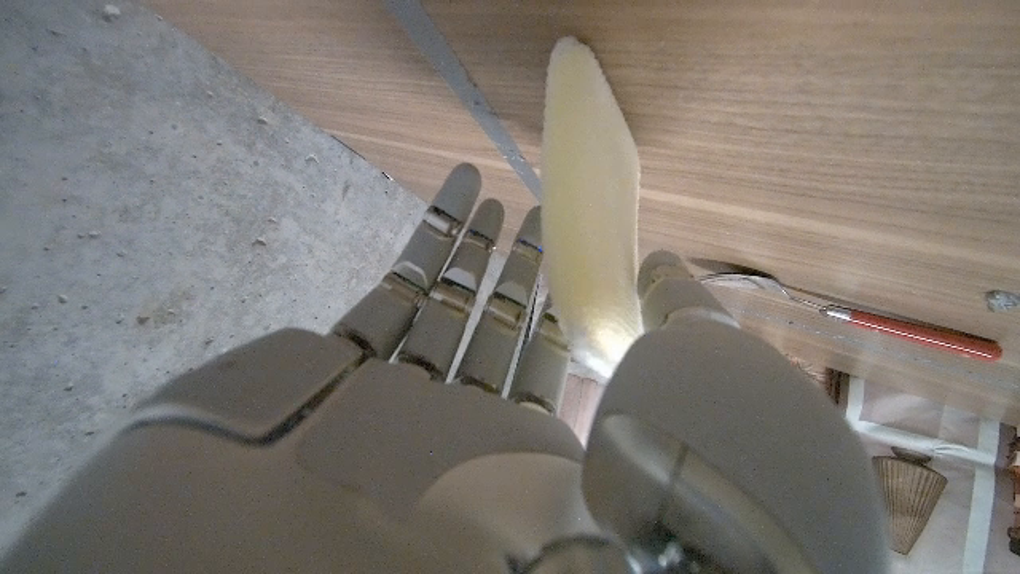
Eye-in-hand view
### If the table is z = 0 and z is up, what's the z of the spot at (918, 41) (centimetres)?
0.0

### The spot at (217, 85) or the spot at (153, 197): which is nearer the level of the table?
spot at (217, 85)

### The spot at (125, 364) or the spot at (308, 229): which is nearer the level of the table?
spot at (308, 229)

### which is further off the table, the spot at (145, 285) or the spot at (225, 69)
spot at (145, 285)

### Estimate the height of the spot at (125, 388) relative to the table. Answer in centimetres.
23.8

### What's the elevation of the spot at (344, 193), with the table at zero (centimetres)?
4.0

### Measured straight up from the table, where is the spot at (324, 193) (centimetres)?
4.9

